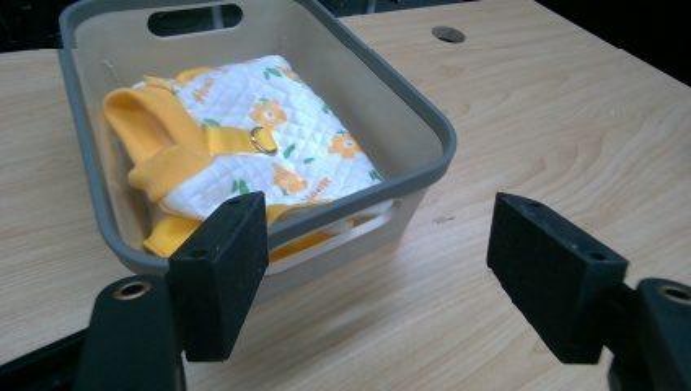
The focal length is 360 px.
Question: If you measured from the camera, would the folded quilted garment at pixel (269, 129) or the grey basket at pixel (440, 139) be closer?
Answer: The grey basket.

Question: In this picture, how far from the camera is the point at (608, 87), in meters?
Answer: 0.455 meters.

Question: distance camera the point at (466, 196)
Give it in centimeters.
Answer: 30.4 centimeters.

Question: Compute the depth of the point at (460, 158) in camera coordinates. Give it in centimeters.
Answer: 33.3 centimeters.

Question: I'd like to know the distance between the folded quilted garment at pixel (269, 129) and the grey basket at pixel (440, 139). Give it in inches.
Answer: 5.3 inches.

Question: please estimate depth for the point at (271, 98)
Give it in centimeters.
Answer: 28.7 centimeters.

